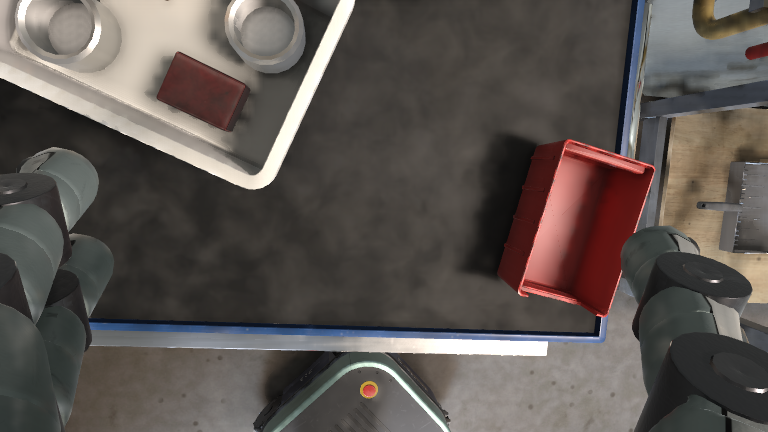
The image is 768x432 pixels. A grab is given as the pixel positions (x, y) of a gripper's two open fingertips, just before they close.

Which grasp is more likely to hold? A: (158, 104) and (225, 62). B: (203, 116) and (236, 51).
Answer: A

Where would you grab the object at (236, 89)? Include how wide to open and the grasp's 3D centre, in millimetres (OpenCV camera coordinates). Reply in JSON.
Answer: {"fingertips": [[193, 128], [223, 62]], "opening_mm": 72, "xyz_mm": [-175, -121, 495]}

